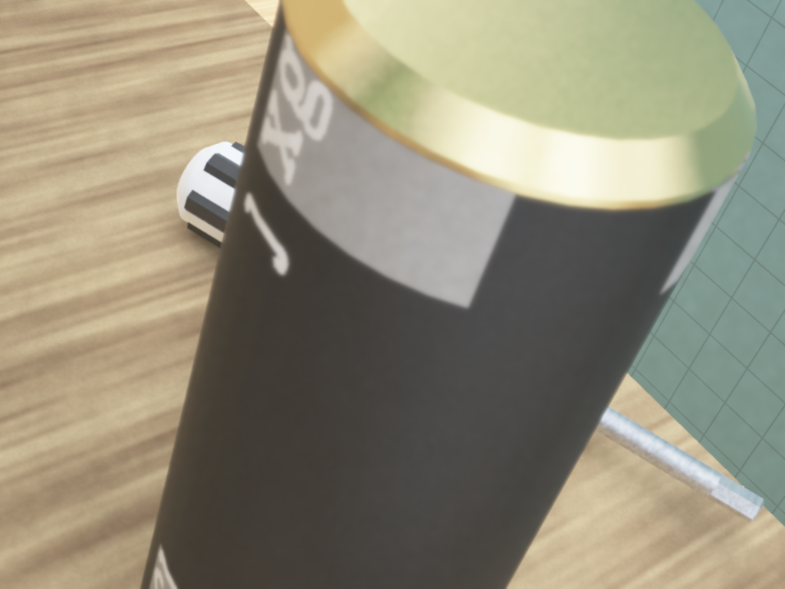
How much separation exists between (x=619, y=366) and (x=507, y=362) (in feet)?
0.06

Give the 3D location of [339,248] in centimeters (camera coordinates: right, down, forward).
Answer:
(-0.5, -0.5, 13.2)

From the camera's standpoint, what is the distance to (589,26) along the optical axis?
137 millimetres

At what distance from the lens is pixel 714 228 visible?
0.64 meters

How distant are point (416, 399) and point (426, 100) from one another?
3.5 cm

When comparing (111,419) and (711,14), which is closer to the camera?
(111,419)

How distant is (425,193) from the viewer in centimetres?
12.3

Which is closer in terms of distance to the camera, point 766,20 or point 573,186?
point 573,186

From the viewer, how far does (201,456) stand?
0.548 feet

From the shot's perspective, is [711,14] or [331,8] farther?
[711,14]

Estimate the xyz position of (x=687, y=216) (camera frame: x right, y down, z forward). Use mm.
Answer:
(29, -8, 129)

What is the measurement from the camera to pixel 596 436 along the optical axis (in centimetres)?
28.7

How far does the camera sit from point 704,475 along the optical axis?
0.878 feet

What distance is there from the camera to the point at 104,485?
0.24 m

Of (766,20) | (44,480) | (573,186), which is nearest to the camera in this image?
(573,186)

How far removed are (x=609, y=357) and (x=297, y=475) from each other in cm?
3.9

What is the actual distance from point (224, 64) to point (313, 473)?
222mm

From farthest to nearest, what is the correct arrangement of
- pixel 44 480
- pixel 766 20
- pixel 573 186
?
pixel 766 20
pixel 44 480
pixel 573 186

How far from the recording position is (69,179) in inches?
11.93

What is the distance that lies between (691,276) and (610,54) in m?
0.55

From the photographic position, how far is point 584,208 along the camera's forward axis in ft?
0.40

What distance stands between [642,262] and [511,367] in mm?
18

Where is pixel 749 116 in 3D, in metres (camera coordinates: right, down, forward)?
(0.038, -0.019, 0.137)
